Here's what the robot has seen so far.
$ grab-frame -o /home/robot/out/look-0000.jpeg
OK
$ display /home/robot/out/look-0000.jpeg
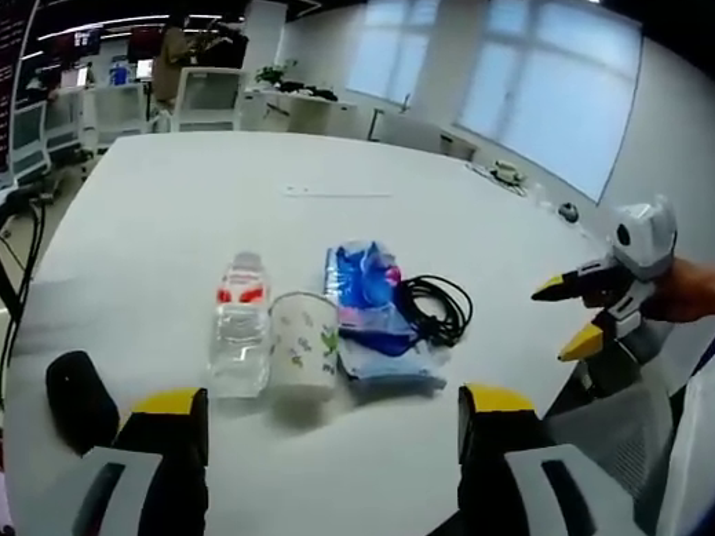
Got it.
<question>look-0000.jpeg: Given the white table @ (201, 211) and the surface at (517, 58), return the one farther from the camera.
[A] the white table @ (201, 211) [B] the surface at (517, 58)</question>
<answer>B</answer>
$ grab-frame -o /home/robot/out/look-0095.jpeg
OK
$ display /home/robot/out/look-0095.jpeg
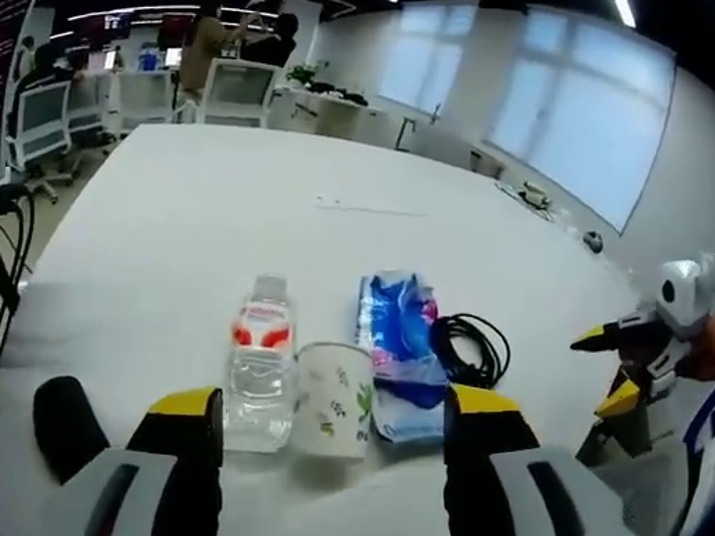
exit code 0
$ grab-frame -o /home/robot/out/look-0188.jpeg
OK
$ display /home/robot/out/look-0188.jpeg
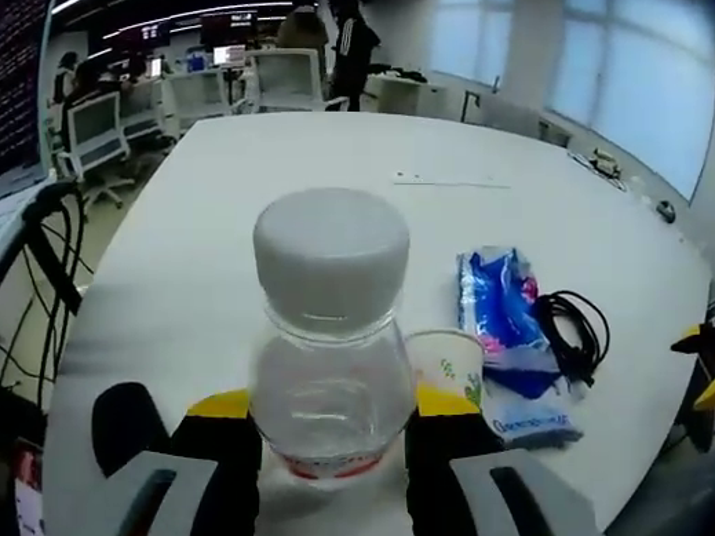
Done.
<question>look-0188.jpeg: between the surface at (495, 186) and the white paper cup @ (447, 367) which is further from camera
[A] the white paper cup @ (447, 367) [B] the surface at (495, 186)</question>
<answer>B</answer>
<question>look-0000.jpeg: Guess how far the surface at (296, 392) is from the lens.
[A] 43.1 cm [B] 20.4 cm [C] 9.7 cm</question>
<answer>B</answer>
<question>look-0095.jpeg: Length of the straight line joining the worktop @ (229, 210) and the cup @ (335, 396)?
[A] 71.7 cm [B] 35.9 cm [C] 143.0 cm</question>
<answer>B</answer>
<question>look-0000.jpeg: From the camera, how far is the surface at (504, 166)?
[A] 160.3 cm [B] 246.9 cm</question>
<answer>A</answer>
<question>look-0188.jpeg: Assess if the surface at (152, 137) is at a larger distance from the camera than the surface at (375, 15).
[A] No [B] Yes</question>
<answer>A</answer>
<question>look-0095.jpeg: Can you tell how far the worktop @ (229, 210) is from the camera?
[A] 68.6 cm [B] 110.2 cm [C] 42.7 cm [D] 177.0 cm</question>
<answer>C</answer>
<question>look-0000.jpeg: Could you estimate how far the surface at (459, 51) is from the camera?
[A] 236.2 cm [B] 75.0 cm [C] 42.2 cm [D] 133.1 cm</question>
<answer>A</answer>
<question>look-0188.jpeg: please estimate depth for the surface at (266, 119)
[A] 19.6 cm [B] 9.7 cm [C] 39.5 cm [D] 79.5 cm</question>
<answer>D</answer>
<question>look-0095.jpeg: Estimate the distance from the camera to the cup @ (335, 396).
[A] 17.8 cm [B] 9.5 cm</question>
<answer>A</answer>
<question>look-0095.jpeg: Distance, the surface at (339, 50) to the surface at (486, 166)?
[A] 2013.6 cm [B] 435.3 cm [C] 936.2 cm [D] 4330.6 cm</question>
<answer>B</answer>
